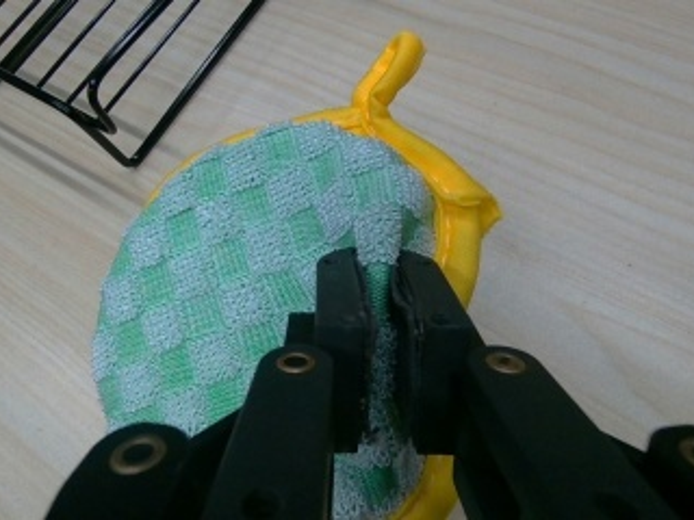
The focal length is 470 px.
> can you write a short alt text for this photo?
a black robot gripper pinches a green and light blue checkered pad with yellow trim above a pale wood-look surface.
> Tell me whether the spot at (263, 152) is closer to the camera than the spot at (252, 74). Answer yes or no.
Yes
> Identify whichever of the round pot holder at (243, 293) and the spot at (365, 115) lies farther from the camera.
The spot at (365, 115)
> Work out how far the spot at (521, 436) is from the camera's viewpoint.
Approximately 56 millimetres
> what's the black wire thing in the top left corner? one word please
rack
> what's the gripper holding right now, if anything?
a round checkered pot holder
